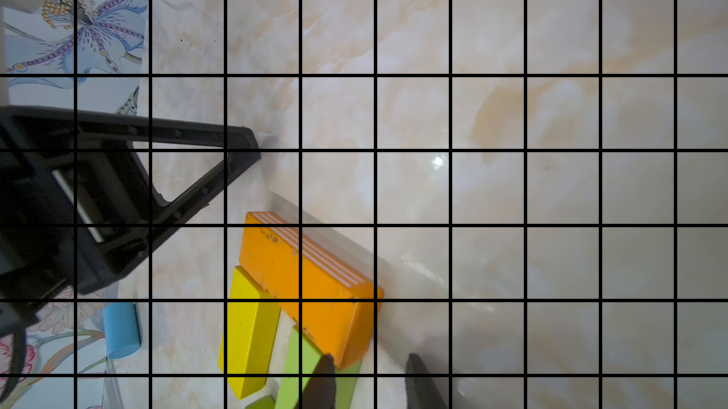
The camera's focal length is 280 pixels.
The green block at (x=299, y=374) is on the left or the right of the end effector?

Left.

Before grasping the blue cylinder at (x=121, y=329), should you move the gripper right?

No.

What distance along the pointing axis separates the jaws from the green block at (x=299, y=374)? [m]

0.010 m.

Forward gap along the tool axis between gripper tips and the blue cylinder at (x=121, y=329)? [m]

0.172 m.

